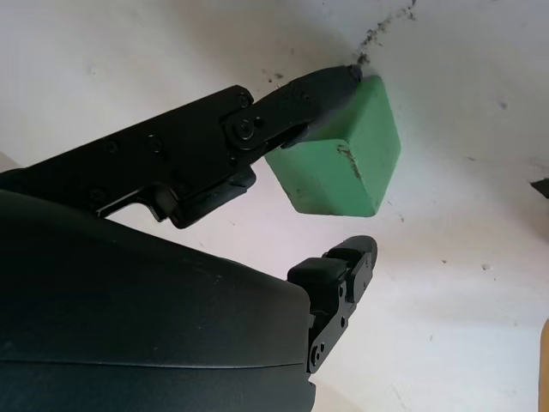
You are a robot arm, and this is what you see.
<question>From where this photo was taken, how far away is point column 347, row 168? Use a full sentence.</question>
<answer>Point column 347, row 168 is at a depth of 5.7 in.</answer>
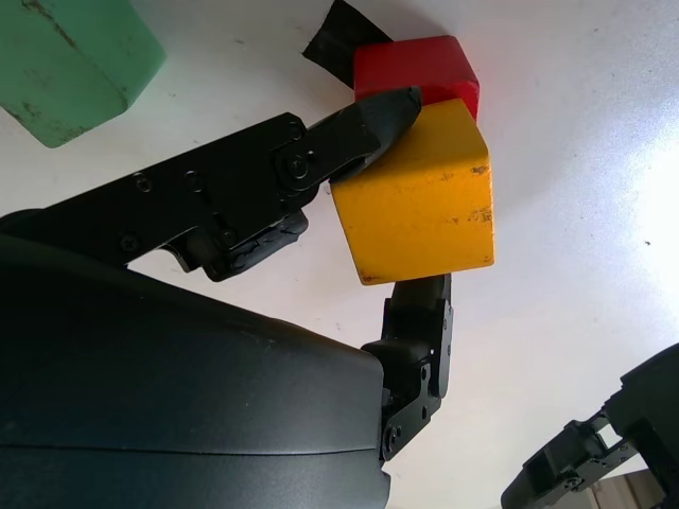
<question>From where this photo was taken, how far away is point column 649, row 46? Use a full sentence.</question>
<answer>Point column 649, row 46 is at a depth of 7.3 in.</answer>
